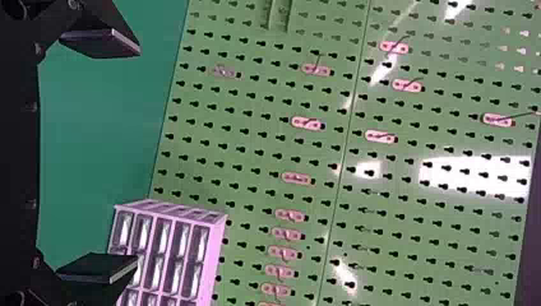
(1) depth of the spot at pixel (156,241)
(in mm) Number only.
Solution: 587
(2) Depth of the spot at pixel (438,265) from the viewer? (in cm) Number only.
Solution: 71.6
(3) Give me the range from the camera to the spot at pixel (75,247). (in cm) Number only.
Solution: 49.4
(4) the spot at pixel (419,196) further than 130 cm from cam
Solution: no
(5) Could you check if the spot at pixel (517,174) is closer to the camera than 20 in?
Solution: no
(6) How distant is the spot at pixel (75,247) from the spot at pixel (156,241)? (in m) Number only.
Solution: 0.144
